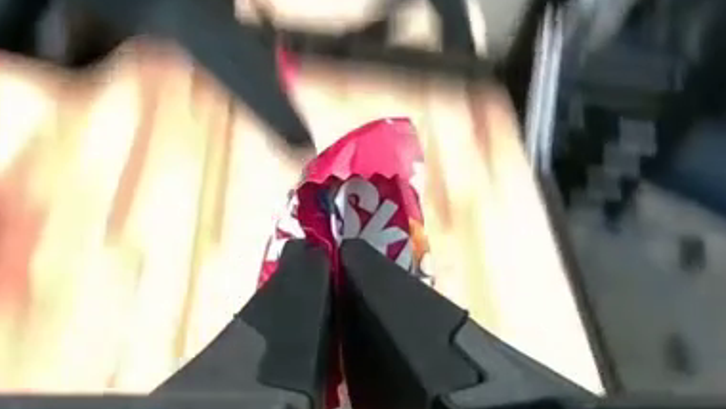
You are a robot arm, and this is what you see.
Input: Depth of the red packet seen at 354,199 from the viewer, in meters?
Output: 0.119 m.
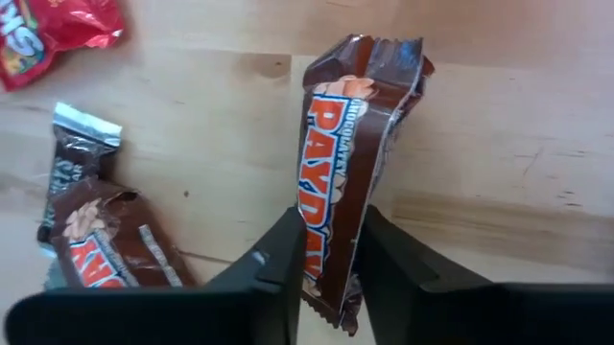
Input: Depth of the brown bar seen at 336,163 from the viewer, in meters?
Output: 0.086 m.
